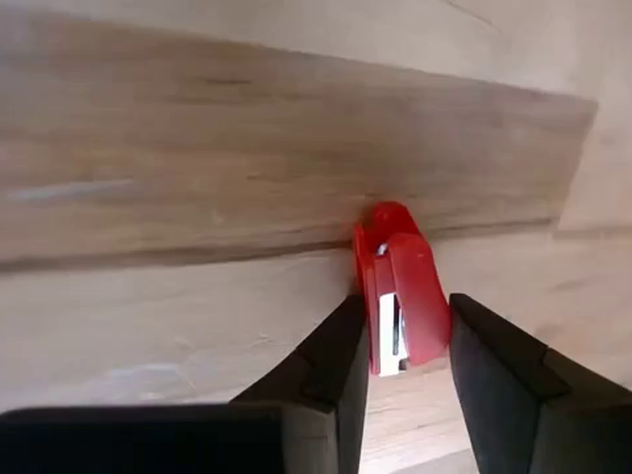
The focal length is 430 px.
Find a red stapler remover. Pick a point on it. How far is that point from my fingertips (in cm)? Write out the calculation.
Where the fingertips would meet: pixel (413, 310), depth ≈ 10.9 cm
Red stapler remover: pixel (410, 316), depth ≈ 8.9 cm
Forward = object depth - fingertip depth = 8.9 - 10.9 = -2.0 cm
Right of the fingertips ≈ -0.3 cm
Down from the fingertips ≈ -0.2 cm
Distance = √(forward² + right² + down²) = √((-2.0)² + (-0.3)² + (-0.2)²) = 2.0 cm
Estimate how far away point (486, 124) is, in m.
0.105
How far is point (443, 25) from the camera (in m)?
0.089
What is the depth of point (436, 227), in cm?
11.2
